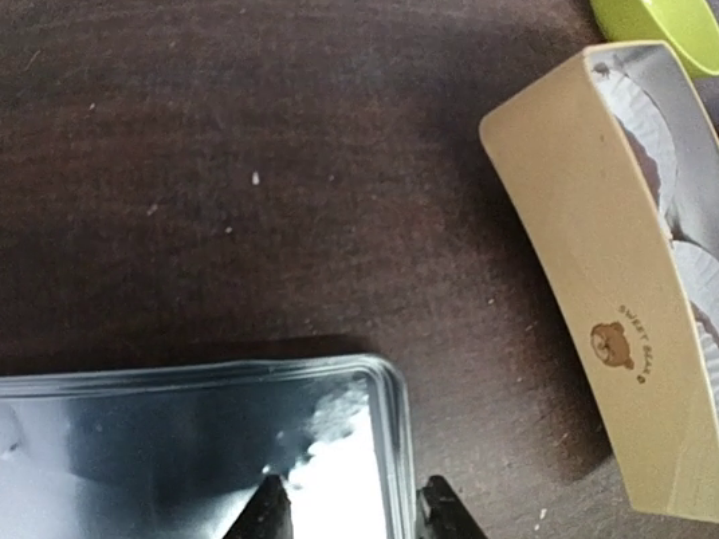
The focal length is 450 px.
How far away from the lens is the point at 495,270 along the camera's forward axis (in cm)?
18.5

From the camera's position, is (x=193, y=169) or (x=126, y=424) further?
(x=193, y=169)

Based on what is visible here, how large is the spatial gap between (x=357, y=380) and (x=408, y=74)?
5.14 inches

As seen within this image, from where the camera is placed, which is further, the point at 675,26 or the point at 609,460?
the point at 675,26

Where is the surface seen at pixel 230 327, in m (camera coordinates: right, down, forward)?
(-0.044, 0.020, 0.150)

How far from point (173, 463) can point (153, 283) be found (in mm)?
62

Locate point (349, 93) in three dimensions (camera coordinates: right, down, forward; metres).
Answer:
(-0.004, -0.072, 0.176)

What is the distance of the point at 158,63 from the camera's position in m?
0.153

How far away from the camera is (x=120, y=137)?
14.6 centimetres

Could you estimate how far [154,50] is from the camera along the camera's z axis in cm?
15.3

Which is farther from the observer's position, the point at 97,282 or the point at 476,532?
the point at 97,282

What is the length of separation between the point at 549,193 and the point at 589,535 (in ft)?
0.576

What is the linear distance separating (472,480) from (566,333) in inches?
3.12

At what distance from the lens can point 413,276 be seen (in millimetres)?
173

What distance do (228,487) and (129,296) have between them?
7.4cm

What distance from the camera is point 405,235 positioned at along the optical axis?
0.572 ft

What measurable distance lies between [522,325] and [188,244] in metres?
0.139

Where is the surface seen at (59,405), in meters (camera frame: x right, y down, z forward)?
(-0.101, 0.047, 0.125)

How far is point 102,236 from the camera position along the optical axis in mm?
140

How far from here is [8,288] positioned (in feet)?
0.414

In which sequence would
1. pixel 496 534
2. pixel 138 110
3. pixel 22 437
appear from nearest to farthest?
pixel 22 437, pixel 138 110, pixel 496 534

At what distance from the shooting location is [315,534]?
0.145 metres

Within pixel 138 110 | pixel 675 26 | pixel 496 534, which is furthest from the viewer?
pixel 675 26
